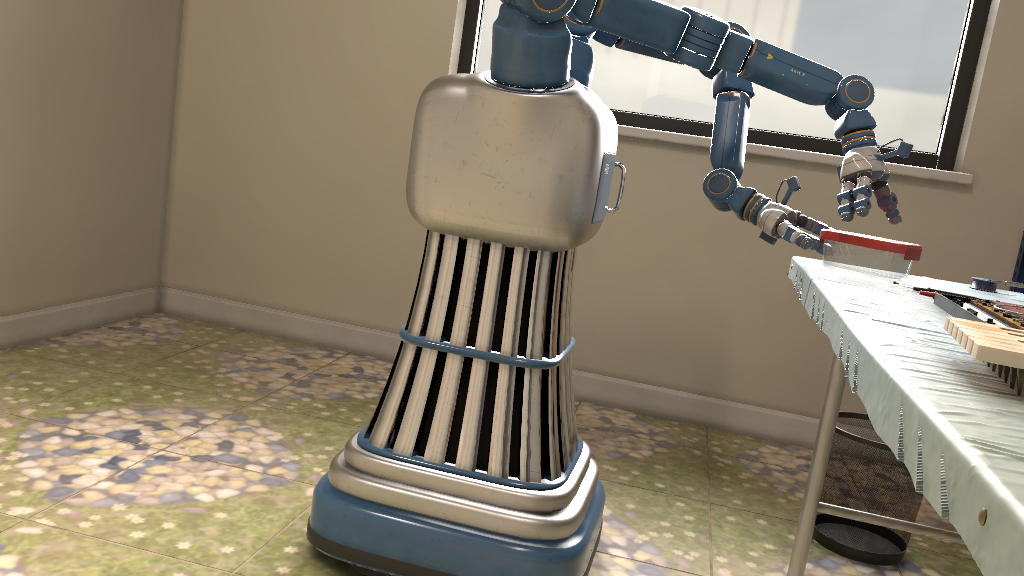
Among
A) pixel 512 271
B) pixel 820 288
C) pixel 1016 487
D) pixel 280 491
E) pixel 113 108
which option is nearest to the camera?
pixel 1016 487

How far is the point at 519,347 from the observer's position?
1584 millimetres

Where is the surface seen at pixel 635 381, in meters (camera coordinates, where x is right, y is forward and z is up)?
(0.416, 2.933, -0.315)

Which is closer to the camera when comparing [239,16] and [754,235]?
[754,235]

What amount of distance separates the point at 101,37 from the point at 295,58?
0.620 meters

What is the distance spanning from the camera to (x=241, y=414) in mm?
2353

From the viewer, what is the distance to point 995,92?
257.5 cm

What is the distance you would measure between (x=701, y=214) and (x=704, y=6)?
2012 millimetres

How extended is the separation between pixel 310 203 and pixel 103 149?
692 mm

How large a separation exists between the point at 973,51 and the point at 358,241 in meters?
2.077

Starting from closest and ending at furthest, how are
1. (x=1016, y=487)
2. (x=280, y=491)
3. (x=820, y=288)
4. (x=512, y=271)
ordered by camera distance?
(x=1016, y=487), (x=820, y=288), (x=512, y=271), (x=280, y=491)

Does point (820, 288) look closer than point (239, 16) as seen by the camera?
Yes

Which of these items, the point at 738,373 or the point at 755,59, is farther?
the point at 738,373

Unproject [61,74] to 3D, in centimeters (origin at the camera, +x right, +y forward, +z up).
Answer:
(-136.7, 264.6, 64.8)

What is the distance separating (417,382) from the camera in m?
1.602

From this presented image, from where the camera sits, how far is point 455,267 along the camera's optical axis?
1.579m

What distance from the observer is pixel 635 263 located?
2.884 meters

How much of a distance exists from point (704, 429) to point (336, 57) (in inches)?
70.21

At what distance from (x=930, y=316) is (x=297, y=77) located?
2.479m

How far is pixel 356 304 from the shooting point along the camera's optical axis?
3.137m

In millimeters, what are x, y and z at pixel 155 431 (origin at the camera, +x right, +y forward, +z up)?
(-878, 2146, -353)

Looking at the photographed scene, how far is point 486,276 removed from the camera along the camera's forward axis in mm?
1562

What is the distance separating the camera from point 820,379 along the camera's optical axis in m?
2.792
